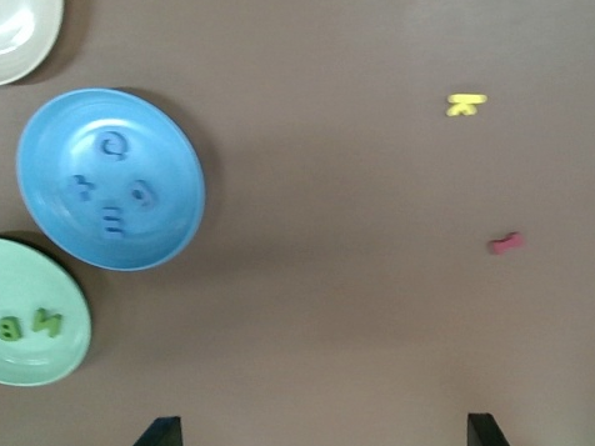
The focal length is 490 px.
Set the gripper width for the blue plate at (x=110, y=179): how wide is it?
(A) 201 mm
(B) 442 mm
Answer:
A
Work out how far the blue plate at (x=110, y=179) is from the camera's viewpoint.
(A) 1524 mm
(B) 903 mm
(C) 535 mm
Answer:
C
